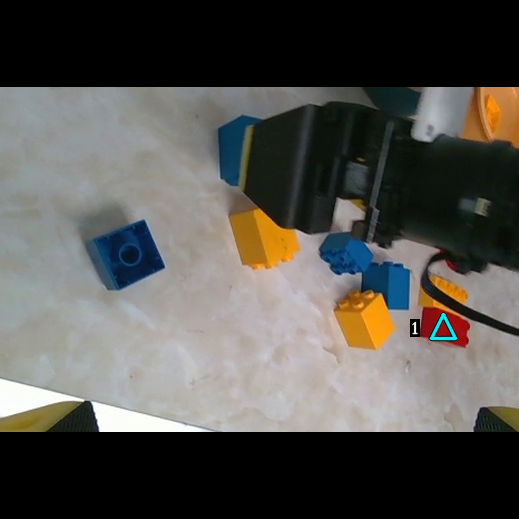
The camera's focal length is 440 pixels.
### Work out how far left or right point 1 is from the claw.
0.168 m to the right

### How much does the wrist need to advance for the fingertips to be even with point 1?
0.319 m

